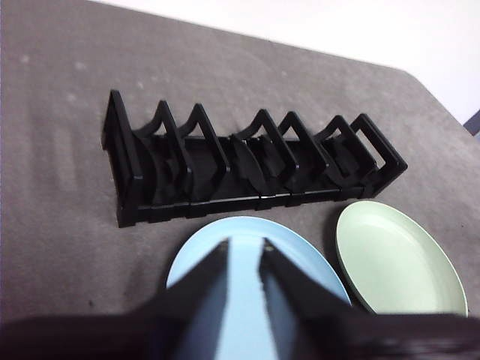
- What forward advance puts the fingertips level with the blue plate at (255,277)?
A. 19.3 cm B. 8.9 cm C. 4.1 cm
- A. 19.3 cm
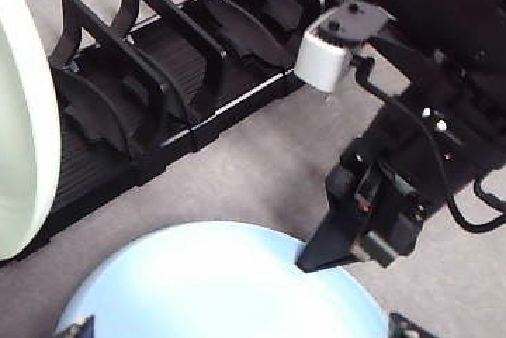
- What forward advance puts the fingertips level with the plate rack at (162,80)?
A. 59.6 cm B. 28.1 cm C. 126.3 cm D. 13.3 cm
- B. 28.1 cm
